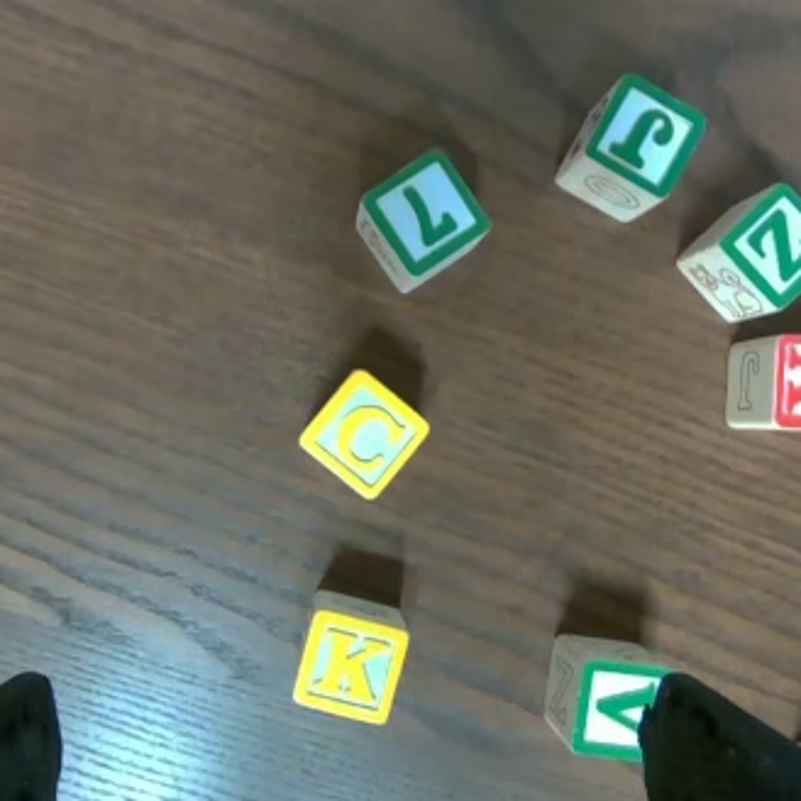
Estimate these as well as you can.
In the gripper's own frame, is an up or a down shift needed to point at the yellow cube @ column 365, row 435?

down

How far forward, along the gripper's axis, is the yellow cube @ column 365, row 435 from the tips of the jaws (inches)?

5.8

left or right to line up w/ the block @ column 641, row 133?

right

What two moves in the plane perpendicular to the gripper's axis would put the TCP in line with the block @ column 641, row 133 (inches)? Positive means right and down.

[3.6, -2.0]

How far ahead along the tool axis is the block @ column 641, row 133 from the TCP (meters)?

0.192

